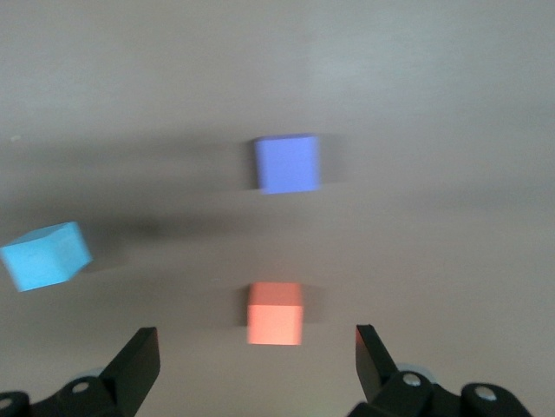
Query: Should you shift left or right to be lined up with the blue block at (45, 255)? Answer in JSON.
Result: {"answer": "left"}
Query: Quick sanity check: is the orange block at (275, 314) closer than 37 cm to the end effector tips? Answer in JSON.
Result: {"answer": true}
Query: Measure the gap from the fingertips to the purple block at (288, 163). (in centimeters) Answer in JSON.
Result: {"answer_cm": 24.0}
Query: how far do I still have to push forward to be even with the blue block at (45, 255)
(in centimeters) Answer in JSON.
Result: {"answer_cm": 23.6}
